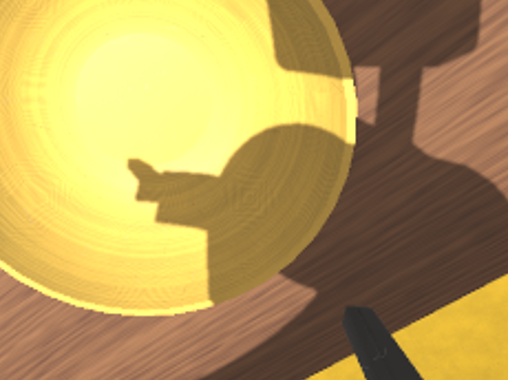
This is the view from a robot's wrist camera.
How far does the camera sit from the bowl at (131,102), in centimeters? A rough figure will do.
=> About 18cm.
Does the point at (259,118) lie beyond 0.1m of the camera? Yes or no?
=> Yes
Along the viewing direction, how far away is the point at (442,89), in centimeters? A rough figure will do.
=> The point at (442,89) sits about 20cm away.
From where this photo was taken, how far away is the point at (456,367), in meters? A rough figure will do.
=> About 1.29m.
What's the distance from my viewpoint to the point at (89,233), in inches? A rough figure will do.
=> Somewhere near 7in.
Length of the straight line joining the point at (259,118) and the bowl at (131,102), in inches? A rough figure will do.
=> 2in
